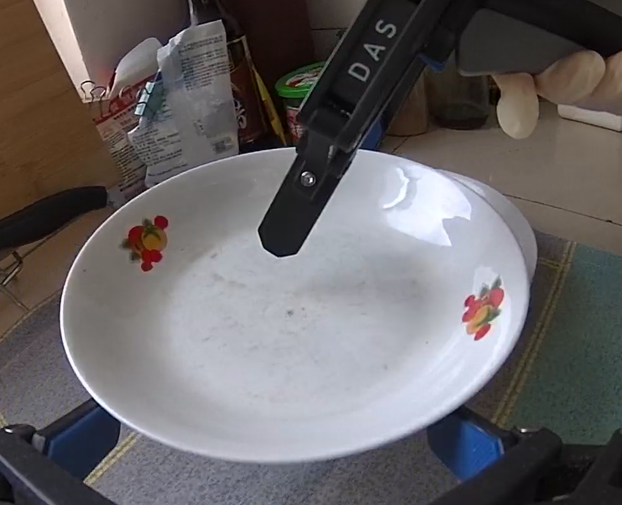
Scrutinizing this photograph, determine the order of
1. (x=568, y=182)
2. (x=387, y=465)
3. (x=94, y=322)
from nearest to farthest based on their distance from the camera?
1. (x=94, y=322)
2. (x=387, y=465)
3. (x=568, y=182)

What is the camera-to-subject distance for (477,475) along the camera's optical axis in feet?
0.247

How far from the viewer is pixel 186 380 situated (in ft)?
0.491

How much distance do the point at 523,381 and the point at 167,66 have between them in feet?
1.237

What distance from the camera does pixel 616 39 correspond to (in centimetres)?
14.9

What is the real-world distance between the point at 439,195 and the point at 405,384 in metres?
0.084

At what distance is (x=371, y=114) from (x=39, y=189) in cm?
30.8

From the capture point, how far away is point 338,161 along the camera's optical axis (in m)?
0.153

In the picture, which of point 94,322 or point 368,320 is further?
point 368,320

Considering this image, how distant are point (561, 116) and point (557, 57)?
0.382 metres

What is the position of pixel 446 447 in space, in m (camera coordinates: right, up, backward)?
(0.037, -0.051, -0.116)

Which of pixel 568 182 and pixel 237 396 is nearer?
pixel 237 396

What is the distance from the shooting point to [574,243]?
0.300 m

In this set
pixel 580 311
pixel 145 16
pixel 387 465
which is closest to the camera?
pixel 387 465

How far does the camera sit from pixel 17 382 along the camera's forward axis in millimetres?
272

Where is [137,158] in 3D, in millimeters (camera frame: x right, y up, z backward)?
(-165, 92, -431)

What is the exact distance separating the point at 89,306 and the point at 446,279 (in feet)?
0.430

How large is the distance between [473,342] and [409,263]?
2.21 inches

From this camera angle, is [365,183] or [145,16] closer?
[365,183]

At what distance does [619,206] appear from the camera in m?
0.335

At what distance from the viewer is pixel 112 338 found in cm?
15.1

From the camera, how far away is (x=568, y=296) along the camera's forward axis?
264 mm

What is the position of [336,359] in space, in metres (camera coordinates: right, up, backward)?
(0.009, -0.037, -0.161)
